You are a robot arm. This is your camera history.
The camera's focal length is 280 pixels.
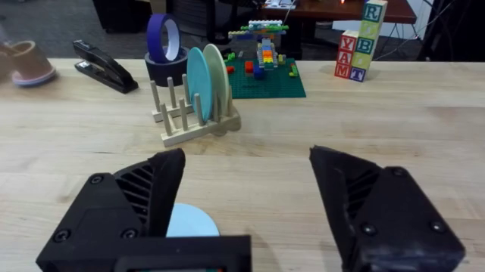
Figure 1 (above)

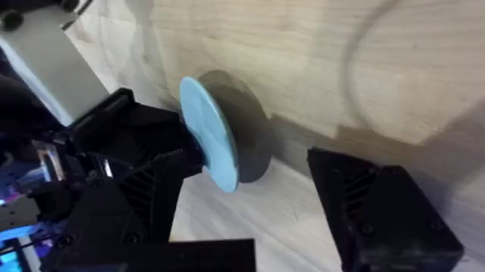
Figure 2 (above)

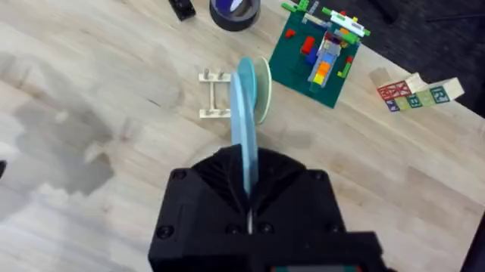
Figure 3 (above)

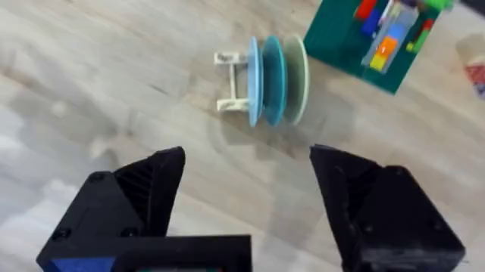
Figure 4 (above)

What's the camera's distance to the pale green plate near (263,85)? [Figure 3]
0.455 m or so.
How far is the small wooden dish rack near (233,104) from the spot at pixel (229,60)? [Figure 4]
About 0.063 m, straight-line.
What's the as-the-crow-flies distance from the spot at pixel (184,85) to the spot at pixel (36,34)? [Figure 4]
Looks like 0.224 m.
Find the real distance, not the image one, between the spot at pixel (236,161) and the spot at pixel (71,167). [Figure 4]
I'd say 0.265 m.
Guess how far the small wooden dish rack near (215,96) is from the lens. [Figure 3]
Depth: 0.529 m.
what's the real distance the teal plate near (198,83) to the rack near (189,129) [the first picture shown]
Around 0.073 m.
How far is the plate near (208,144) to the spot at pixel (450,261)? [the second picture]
Best guess: 0.211 m.
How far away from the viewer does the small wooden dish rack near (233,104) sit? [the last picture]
It's 0.409 m away.
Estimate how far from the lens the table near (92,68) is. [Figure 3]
I'd estimate 0.501 m.
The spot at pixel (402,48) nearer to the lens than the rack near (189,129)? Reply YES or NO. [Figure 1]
NO
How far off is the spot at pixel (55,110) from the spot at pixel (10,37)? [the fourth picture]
They're about 0.119 m apart.
